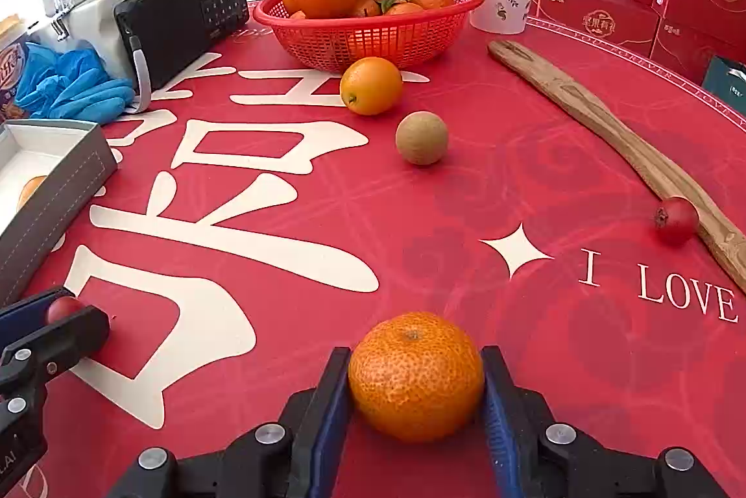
Looking from the bottom of the picture upward, is the tan round fruit at column 421, row 138 seen earlier than the mandarin at column 416, row 374?
Answer:
no
To bring the camera into contact with one of the mandarin at column 416, row 374 or the tan round fruit at column 421, row 138, which needs less travel?
Answer:
the mandarin
